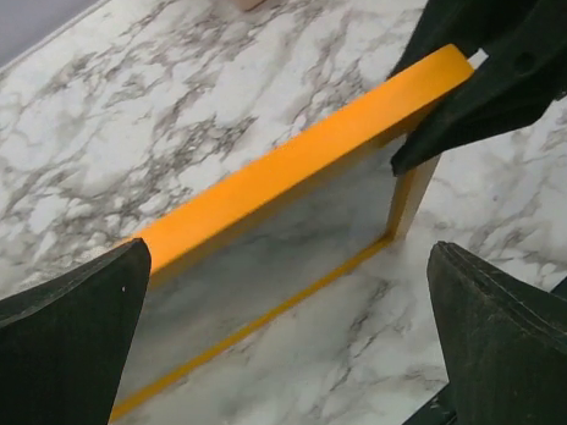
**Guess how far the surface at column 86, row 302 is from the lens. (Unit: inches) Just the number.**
4

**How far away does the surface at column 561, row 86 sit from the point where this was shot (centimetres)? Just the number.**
21

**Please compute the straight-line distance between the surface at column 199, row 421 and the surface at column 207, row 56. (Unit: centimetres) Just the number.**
46

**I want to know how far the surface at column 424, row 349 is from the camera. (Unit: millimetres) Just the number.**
482

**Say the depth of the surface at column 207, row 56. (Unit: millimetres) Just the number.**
658

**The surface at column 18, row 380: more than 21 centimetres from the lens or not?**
No

